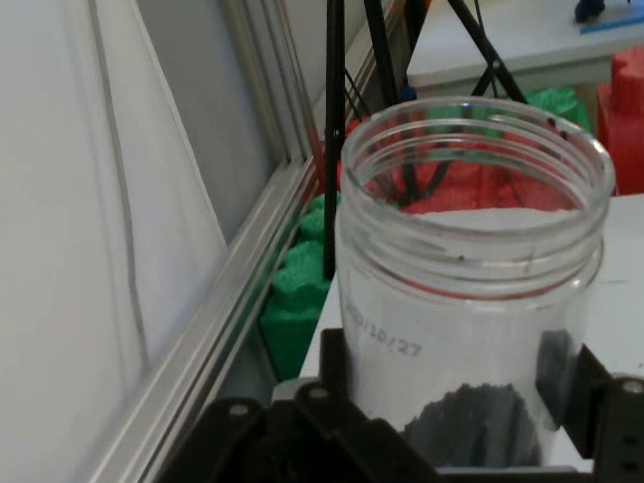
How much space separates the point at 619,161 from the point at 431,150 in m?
0.734

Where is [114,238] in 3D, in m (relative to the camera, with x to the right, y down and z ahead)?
(-0.227, -0.004, 0.746)

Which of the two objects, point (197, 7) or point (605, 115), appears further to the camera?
point (197, 7)

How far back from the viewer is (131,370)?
0.752 metres

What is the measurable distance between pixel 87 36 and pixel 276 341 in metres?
0.450

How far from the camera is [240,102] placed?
3.523 feet

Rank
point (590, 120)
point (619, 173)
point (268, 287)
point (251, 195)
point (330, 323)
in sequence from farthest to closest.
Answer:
point (590, 120) > point (251, 195) > point (268, 287) > point (619, 173) > point (330, 323)

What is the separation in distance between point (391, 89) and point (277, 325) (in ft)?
1.176

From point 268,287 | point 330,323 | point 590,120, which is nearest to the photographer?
point 330,323

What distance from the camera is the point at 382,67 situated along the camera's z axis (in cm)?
91.1

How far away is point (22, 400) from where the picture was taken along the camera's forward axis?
1.984 ft

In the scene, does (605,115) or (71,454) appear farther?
(605,115)

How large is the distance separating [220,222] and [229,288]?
0.498ft

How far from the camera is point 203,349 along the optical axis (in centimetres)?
75.6

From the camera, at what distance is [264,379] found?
107.3 centimetres

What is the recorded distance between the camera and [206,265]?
0.923 m

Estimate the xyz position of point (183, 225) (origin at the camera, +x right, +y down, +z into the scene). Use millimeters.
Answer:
(-180, -20, 878)

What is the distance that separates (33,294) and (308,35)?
34.88 inches

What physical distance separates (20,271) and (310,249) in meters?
0.435

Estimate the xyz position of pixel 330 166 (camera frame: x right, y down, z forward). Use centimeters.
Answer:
(1.1, -9.5, 85.4)

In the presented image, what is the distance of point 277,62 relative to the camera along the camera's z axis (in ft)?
3.603

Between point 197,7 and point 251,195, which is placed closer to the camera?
point 197,7

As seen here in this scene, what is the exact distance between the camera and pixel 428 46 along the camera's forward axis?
1.460 metres
